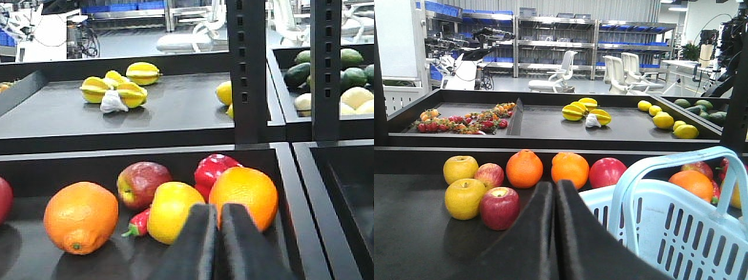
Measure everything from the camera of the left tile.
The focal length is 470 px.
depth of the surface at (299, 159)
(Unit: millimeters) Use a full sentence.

The surface at (299, 159) is at a depth of 691 mm.

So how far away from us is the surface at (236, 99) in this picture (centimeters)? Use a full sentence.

Relative to the camera, the surface at (236, 99) sits at a depth of 75.4 cm.

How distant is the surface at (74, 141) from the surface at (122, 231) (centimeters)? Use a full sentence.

The estimated distance from the surface at (74, 141) to the surface at (122, 231) is 25.9 cm.

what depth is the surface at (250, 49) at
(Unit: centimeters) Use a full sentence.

The surface at (250, 49) has a depth from the camera of 72.0 cm.

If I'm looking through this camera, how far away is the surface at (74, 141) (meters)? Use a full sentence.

The camera is separated from the surface at (74, 141) by 0.878 m.

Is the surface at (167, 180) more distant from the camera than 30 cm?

Yes.

